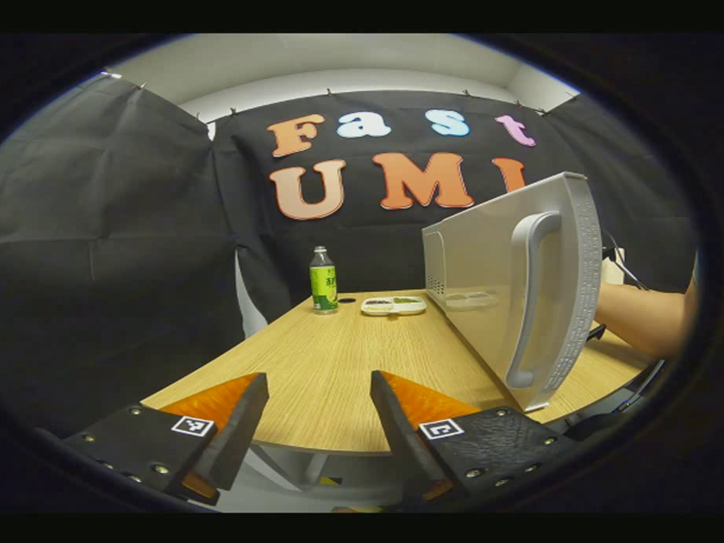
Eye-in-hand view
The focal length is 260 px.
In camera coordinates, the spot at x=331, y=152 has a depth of 939 mm.
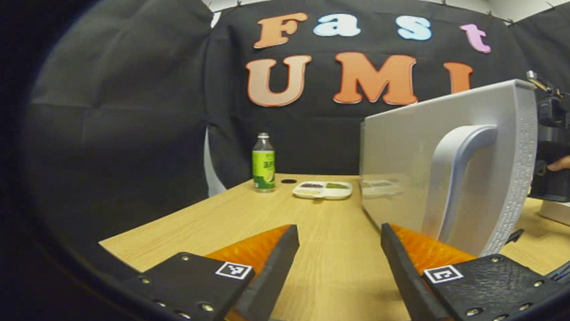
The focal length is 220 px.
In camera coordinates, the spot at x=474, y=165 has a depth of 106 mm.
